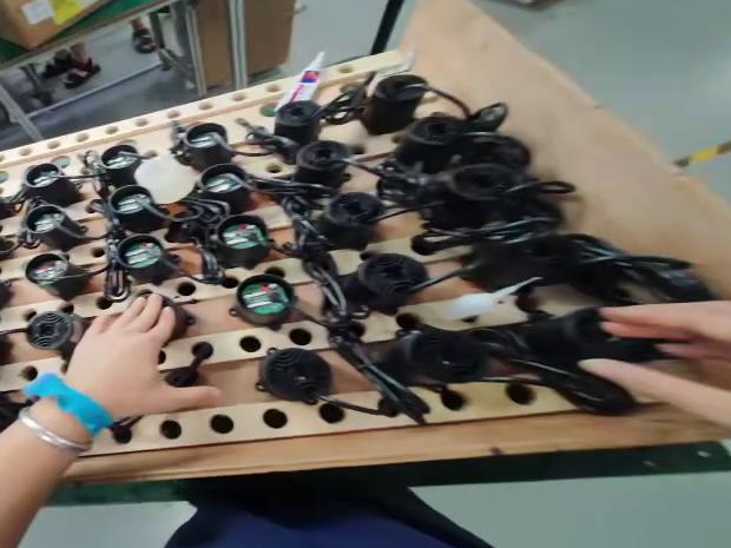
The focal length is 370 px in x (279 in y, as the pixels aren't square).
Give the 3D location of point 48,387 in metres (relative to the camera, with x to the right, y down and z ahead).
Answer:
(-0.200, 0.110, 0.198)

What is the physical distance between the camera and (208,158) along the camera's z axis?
0.482 m

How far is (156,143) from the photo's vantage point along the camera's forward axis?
1.689 feet

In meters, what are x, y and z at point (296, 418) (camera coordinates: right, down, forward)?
(-0.058, 0.190, 0.392)

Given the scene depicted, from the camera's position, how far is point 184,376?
36.9 centimetres

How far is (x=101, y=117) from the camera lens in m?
1.503

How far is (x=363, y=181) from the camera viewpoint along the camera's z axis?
531mm

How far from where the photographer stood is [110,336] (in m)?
0.260

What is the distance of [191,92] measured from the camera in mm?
1577

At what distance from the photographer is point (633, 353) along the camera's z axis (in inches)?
15.93

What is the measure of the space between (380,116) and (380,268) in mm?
305

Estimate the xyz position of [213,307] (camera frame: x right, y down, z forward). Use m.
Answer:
(-0.156, 0.053, 0.425)

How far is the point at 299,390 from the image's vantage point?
13.33 inches
